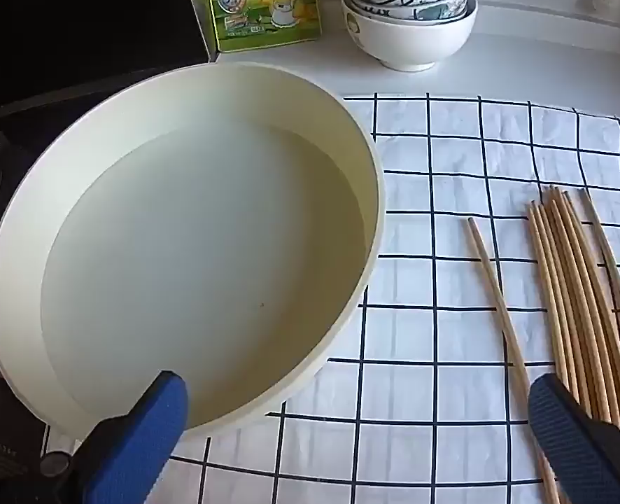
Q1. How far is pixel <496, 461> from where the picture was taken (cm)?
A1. 21.8 centimeters

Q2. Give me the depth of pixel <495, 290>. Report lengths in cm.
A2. 27.3 centimeters

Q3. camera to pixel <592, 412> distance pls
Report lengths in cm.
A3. 21.7 centimeters

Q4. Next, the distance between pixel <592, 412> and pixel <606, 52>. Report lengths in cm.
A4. 45.8 centimeters

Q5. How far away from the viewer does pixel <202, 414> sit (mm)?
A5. 235 millimeters

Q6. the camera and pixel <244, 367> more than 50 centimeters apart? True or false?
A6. False

